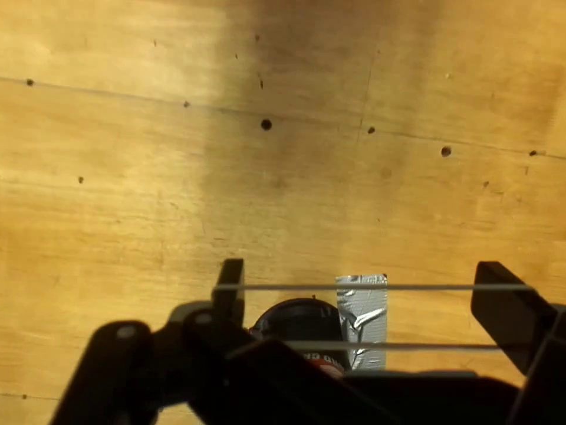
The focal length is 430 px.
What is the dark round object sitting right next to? It is next to a piece of what looks like tape.
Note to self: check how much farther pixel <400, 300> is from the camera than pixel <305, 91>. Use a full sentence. The extra depth of pixel <400, 300> over pixel <305, 91> is 0.056 metres.
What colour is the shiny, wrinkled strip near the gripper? The shiny strip is silver.
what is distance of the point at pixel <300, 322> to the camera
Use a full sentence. From the viewpoint of this photo, the point at pixel <300, 322> is 0.398 metres away.
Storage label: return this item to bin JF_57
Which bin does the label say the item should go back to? Bin JF_57
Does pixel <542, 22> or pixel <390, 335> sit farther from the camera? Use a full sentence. Between pixel <542, 22> and pixel <390, 335>, the object deeper in the scene is pixel <390, 335>.
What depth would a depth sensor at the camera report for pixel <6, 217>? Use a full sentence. Measured from the camera, pixel <6, 217> is 0.382 metres away.
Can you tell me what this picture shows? It's a view down at a wooden surface with small dark holes, where a black gripper with two pale strands across it hovers over a dark round object and a shiny strip.
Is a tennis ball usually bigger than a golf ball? Yes, a tennis ball is bigger than a golf ball.
